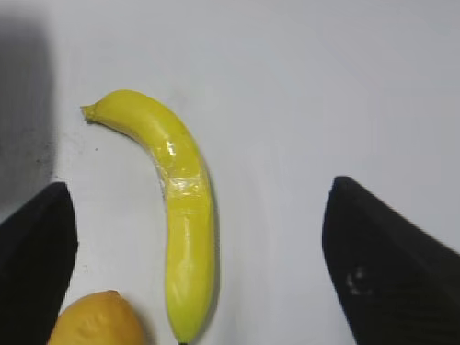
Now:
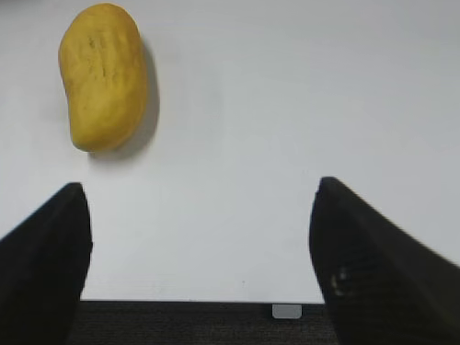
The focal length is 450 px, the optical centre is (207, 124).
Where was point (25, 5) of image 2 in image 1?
hidden
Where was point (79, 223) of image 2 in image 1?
on the gripper
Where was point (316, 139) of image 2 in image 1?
out of view
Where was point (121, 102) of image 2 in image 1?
out of view
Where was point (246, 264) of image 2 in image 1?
out of view
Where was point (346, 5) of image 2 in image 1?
hidden
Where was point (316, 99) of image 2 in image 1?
out of view
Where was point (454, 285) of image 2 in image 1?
on the gripper
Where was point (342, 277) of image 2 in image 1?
on the gripper
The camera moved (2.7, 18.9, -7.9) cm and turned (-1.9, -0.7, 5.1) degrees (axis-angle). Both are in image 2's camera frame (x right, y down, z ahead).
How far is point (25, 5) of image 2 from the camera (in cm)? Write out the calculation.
Same point in image 1: hidden, so can't triangulate
Depth by eye: about 39.9 cm
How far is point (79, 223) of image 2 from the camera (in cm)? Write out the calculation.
Same point in image 1: it moves with the camera, so can't triangulate
Depth by eye: about 11.1 cm
